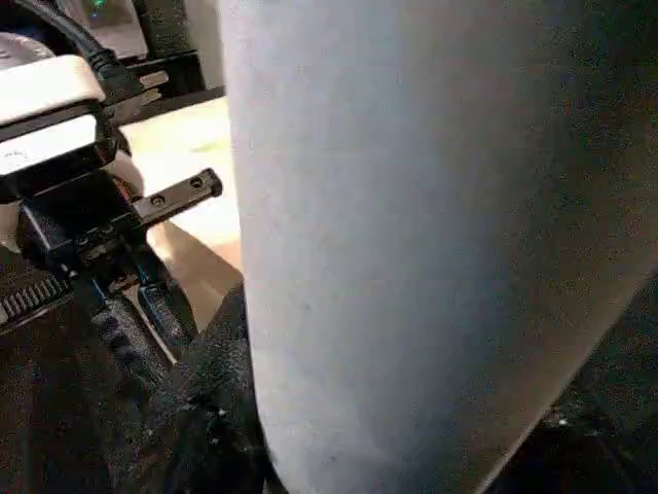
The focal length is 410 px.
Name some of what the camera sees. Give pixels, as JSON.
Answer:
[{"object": "broad white leg", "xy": [412, 258]}]

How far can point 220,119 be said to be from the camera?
55.2cm
